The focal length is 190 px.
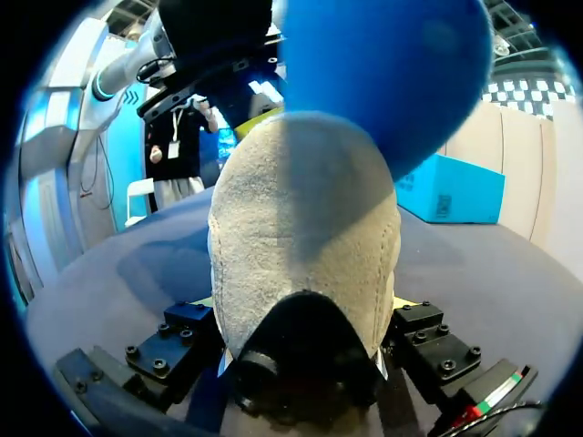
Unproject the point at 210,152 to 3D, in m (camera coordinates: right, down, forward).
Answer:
(-1.046, -0.799, 1.853)

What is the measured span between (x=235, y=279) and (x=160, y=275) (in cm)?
17.3

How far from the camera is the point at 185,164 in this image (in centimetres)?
110.5

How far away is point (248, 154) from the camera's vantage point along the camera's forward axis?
62mm

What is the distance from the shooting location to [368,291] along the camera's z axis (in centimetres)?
6.1

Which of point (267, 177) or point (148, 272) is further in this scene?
point (148, 272)

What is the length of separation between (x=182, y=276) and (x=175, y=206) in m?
0.376

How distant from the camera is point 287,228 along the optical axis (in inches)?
2.33

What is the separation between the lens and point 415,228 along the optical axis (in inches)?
12.04

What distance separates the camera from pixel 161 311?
116mm

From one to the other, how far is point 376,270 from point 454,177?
38.4cm

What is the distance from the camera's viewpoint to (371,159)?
6.3cm

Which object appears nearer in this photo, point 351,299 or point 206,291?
point 351,299

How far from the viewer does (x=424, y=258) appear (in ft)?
0.682

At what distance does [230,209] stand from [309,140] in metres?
0.036

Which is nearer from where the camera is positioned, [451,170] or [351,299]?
[351,299]

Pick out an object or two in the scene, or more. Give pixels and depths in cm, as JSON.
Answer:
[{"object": "beige fleecy shoe", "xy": [305, 237], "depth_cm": 5.9}]

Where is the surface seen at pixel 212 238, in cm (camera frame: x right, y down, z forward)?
(-3.4, 0.5, 6.6)
